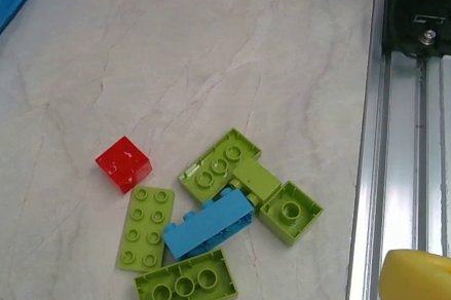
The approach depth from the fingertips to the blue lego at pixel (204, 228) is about 15 cm.
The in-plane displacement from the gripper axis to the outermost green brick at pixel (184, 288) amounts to 1 cm right and 15 cm down.
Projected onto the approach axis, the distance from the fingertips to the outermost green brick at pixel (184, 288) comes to 13 cm.
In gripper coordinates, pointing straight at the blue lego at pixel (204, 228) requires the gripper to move down.
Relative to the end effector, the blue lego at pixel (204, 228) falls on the right.
